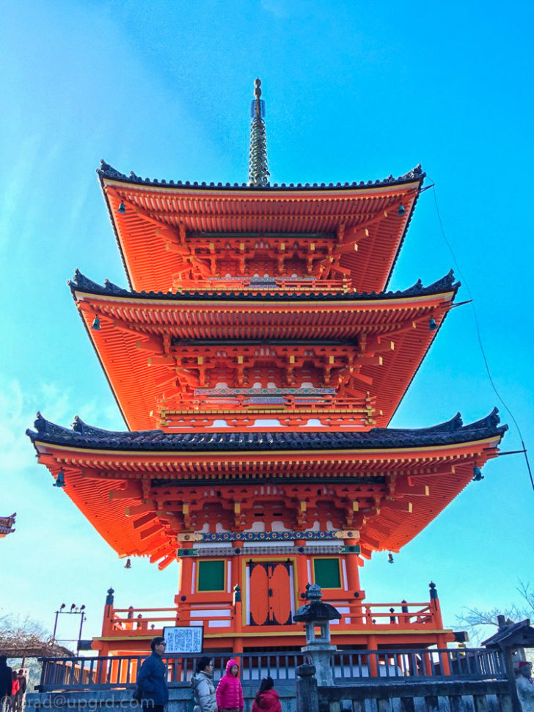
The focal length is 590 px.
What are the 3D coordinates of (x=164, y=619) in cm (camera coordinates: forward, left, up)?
(1309, 227, -583)

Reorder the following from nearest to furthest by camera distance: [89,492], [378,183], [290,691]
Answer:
[290,691] < [89,492] < [378,183]

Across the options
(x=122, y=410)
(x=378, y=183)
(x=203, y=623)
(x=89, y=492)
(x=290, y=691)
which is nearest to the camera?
(x=290, y=691)

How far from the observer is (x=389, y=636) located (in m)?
13.2

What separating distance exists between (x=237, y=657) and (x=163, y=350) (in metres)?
8.71

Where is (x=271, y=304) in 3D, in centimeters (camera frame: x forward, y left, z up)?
(1638, -11, 142)

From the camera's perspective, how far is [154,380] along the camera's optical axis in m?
20.0

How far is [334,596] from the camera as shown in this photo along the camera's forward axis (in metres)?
13.9

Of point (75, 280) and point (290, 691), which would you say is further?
point (75, 280)

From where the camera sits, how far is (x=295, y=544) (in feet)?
48.3

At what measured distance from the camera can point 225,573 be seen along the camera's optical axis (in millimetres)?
14328

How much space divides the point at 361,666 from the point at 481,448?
5713 millimetres

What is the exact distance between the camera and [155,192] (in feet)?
60.5

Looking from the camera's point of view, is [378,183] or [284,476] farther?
[378,183]

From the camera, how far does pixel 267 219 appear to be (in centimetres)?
1947

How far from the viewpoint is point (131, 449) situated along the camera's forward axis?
13586 millimetres

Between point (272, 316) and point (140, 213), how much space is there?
608 cm

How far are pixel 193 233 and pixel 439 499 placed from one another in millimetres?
11519

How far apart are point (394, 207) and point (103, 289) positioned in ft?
32.2

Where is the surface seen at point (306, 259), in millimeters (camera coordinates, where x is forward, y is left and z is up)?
(20188, -1365, 3305)

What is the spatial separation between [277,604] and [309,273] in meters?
10.7

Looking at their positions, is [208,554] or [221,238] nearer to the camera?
[208,554]

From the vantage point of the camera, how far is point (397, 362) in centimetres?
1975
